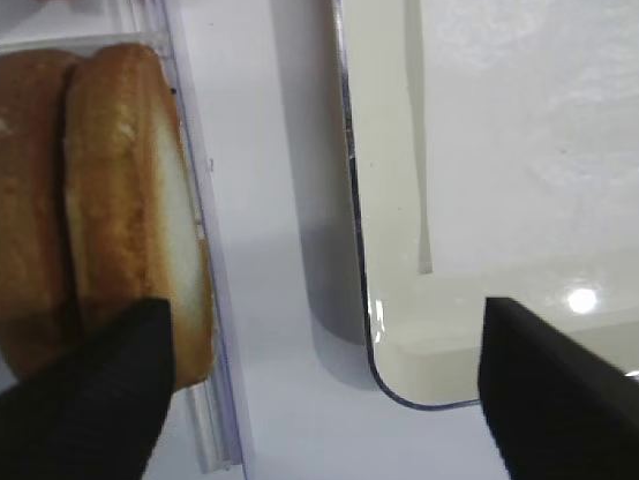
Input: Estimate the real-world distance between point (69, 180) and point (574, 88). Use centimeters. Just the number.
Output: 19
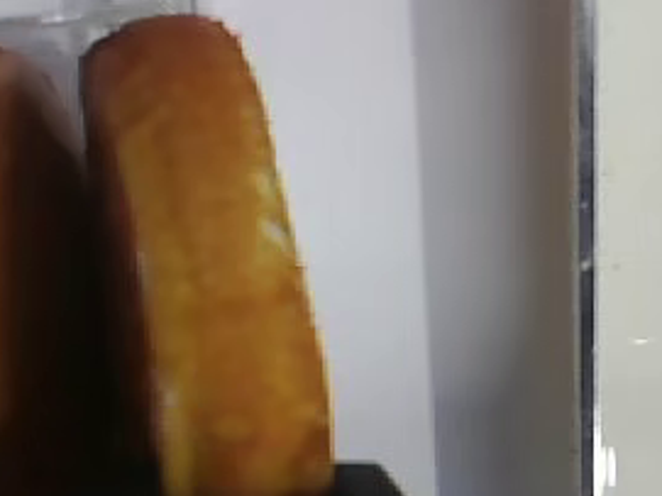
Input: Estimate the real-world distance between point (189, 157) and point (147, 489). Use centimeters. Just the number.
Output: 3
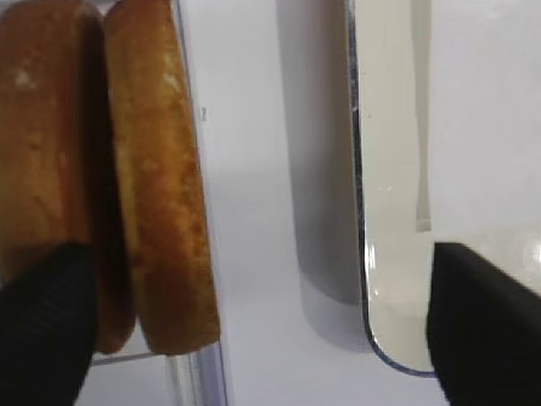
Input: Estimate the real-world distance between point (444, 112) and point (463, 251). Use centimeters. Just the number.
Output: 13
